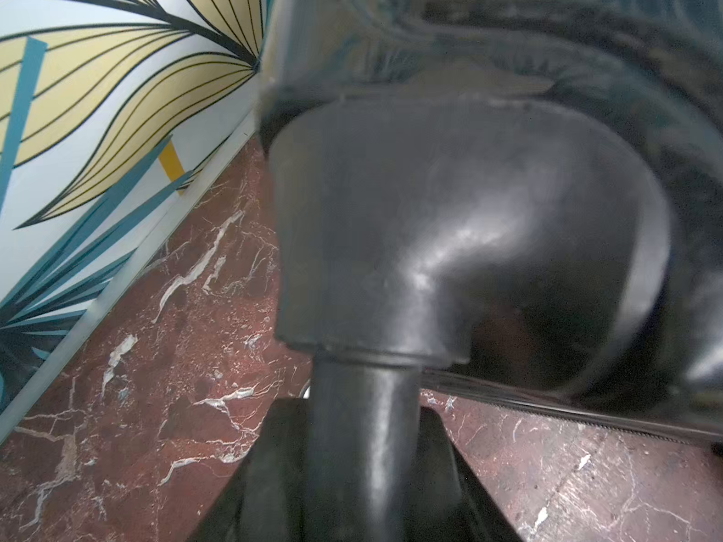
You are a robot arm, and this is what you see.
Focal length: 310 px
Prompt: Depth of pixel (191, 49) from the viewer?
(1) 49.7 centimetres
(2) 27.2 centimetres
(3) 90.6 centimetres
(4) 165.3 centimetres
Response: (2) 27.2 centimetres

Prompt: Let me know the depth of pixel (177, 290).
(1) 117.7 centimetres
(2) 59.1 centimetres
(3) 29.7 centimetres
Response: (3) 29.7 centimetres

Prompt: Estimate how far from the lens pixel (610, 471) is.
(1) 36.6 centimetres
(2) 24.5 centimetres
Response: (2) 24.5 centimetres

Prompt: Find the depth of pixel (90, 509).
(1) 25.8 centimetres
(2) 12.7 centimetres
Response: (1) 25.8 centimetres

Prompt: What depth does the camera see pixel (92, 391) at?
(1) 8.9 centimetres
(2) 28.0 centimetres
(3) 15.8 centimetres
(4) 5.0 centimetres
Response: (2) 28.0 centimetres

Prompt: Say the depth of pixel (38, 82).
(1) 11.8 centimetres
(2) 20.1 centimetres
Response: (2) 20.1 centimetres

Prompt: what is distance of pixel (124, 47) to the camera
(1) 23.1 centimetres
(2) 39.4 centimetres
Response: (1) 23.1 centimetres

